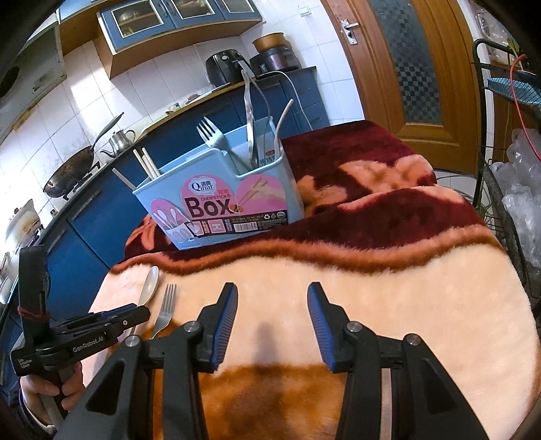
Out of point (110, 212) and point (421, 340), the one further from the camera is point (110, 212).
Point (269, 310) appears at a camera distance of 15 centimeters.
The range from the camera to point (125, 87) is 76 centimeters.
In the depth comparison of point (252, 239) and point (392, 196), the closer one is point (392, 196).
The depth of point (256, 295) is 17 centimeters.
A straight line from point (421, 340) to point (252, 239) would be 19 centimeters long.
The 3D distance between point (110, 212) and point (392, 196) comes to 81 centimeters.
The vector from point (256, 295) to point (269, 310) has a length of 2 centimeters.
